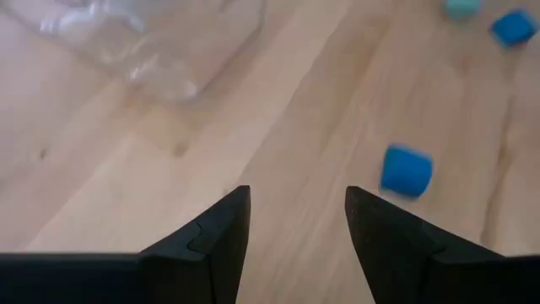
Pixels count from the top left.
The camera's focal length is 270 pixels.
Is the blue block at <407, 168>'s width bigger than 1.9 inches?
nope
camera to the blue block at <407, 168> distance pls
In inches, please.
8.1 inches
